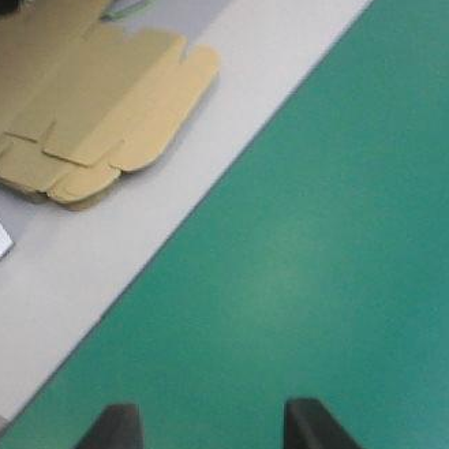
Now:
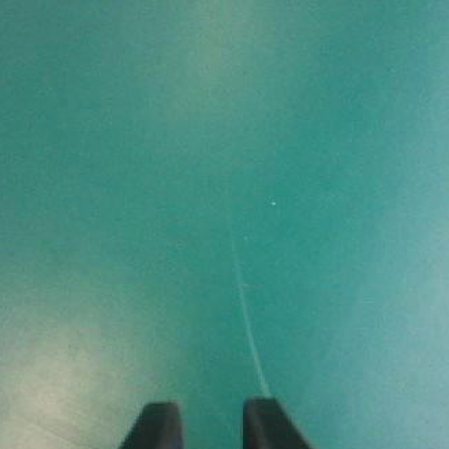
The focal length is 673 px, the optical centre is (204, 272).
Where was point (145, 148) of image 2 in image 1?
[260, 409]
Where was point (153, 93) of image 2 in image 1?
[273, 366]
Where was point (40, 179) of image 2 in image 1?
[169, 419]
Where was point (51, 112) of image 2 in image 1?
[188, 365]
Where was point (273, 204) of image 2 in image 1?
out of view
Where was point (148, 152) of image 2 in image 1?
[262, 413]
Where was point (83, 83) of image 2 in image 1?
[218, 347]
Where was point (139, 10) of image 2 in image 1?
[271, 299]
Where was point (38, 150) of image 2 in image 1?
[172, 395]
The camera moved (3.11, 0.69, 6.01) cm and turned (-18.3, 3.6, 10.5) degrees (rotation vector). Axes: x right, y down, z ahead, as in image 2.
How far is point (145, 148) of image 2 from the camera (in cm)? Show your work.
Match in image 1: (260, 409)
Lens distortion: small
Without the rotation = (260, 409) rotated by (18.3, -3.6, -10.5) degrees = (221, 184)
Disparity in x = 221 - 145 = 76 px
Pixels from centre = 221 - 204 = 17 px
Depth = (focal length * move right - pixels from centre * move ahead) / disparity = (673 * 3.11 - 17 * 6.01) / 76 = (2093.03 - 102.17) / 76 = 1990.86 / 76 = 26.2 cm
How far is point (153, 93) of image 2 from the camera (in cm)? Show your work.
Match in image 1: (273, 366)
Lens distortion: small
Without the rotation = (273, 366) rotated by (18.3, -3.6, -10.5) degrees = (227, 140)
Disparity in x = 227 - 153 = 74 px
Pixels from centre = 227 - 204 = 23 px
Depth = (focal length * move right - pixels from centre * move ahead) / disparity = (673 * 3.11 - 23 * 6.01) / 74 = (2093.03 - 138.23) / 74 = 1954.8 / 74 = 26.4 cm
